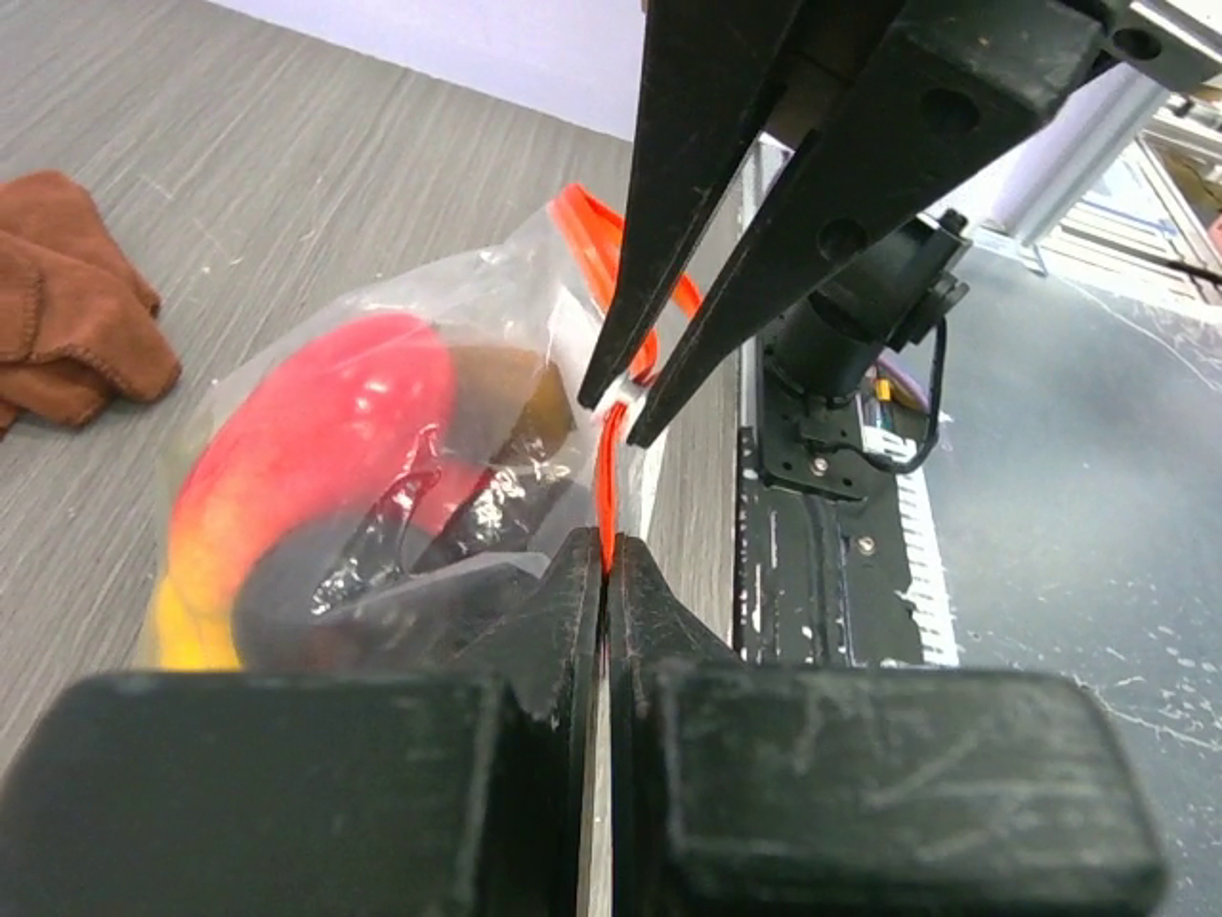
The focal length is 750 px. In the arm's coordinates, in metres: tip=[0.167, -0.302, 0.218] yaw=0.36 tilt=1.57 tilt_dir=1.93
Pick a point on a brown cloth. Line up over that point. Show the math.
Brown cloth: at (83, 342)
Spot straight below the gripper: (486, 814)
Offset right in the image: about -0.206 m
Offset up in the image: about 0.170 m
Image right, in the arm's axes = (cos(yaw), sin(yaw)) = (cos(0.36), sin(0.36)) = (0.936, 0.352)
Image up, in the arm's axes = (-sin(yaw), cos(yaw)) = (-0.352, 0.936)
Move = offset right * image right + offset up * image up = -0.206 * (0.936, 0.352) + 0.170 * (-0.352, 0.936) = (-0.253, 0.087) m
New position = tip + move = (0.167, -0.302) + (-0.253, 0.087) = (-0.086, -0.215) m
Length of the move = sqrt((-0.253)^2 + 0.087^2) = 0.268 m
Lined up before the move (within 0.02 m)? 0.268 >= 0.02, so no
